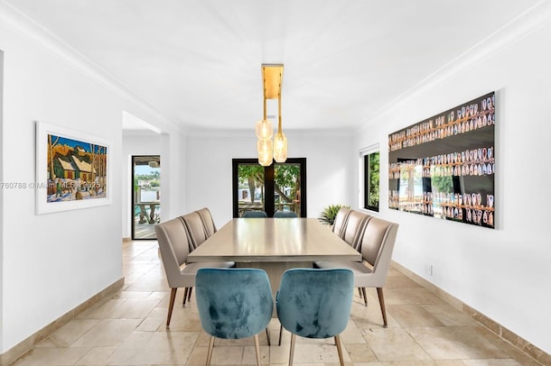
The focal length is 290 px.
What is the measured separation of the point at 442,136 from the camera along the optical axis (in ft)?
10.1

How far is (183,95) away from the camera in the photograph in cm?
378

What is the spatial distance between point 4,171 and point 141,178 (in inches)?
182

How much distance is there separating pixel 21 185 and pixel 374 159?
519 centimetres

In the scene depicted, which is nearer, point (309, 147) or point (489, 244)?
point (489, 244)

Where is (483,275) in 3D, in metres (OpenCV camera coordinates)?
(1.78, 0.79, 2.52)

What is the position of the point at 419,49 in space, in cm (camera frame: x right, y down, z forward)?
(123, -114, 253)

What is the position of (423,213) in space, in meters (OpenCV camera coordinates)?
(1.72, 0.35, 3.44)

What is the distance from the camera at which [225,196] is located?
248 inches

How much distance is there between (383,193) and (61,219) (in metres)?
4.23

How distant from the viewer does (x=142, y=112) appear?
4123 millimetres

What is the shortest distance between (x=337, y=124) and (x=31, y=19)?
4564 mm

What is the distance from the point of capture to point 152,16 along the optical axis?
2.02 meters

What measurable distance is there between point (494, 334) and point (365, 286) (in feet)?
3.53

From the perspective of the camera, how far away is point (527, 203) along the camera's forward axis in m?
2.13

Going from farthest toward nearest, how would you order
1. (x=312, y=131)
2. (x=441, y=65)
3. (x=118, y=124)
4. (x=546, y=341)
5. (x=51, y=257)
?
(x=312, y=131) → (x=118, y=124) → (x=441, y=65) → (x=51, y=257) → (x=546, y=341)

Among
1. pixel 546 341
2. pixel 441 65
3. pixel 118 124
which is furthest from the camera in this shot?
pixel 118 124

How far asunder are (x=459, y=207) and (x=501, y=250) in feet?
1.78

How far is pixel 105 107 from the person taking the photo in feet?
10.5

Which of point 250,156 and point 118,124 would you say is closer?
point 118,124

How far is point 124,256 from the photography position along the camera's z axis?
5.02 metres

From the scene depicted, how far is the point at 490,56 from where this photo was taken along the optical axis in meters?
2.49

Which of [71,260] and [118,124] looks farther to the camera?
[118,124]
